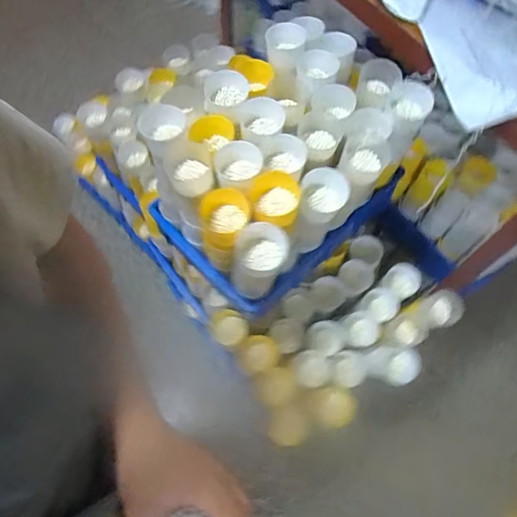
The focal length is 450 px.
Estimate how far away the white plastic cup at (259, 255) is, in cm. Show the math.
Edges: (256, 221), (256, 299)
Real size ≈ 11.3 cm
Size in the image = 299 - 221 = 78 px
Distance from the camera = focal length * real size / size in the image = 450 * 11.3 / 78 = 65.2 cm
